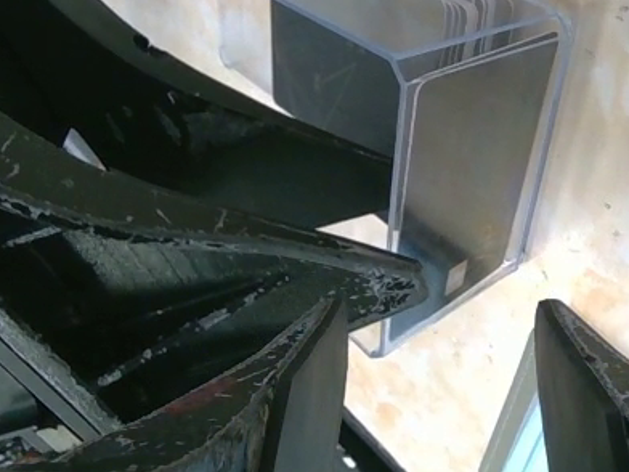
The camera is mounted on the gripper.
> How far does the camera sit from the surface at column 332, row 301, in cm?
About 14.2 cm
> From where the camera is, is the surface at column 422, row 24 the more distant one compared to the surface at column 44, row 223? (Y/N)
Y
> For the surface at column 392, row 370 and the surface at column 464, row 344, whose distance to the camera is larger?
The surface at column 392, row 370
